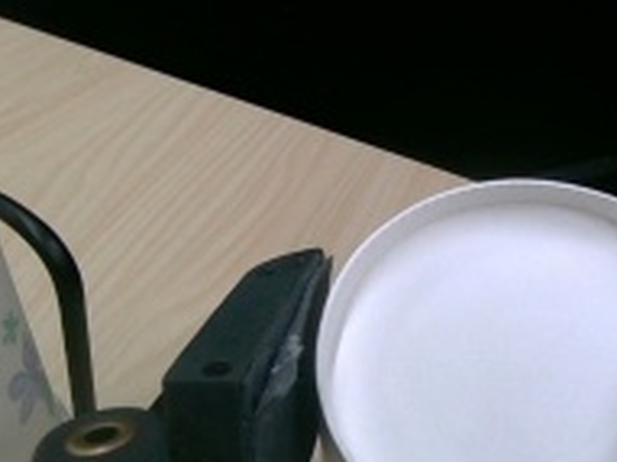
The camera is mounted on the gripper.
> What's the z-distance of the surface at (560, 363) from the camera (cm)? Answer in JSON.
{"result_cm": 7.7}
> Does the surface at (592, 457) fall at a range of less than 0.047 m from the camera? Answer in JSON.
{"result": false}
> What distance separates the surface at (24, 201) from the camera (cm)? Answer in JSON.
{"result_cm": 41.2}
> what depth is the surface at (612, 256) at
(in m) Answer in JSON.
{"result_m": 0.083}
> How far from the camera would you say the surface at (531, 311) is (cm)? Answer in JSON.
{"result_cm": 8.1}
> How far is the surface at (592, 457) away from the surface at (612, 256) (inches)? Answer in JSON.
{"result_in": 1.0}
